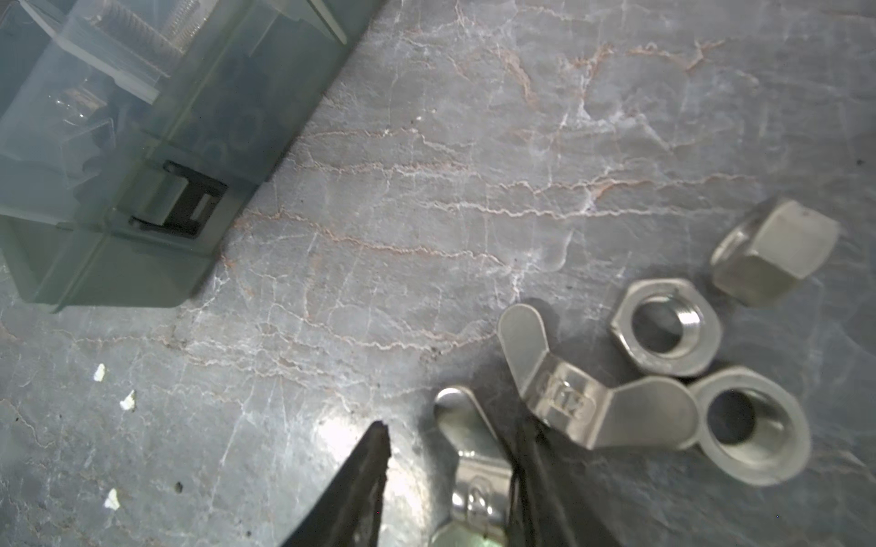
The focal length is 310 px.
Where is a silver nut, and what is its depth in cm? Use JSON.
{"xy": [685, 359], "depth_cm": 8.3}
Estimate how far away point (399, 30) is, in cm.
14.9
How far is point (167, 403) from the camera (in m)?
0.148
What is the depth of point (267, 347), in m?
0.136
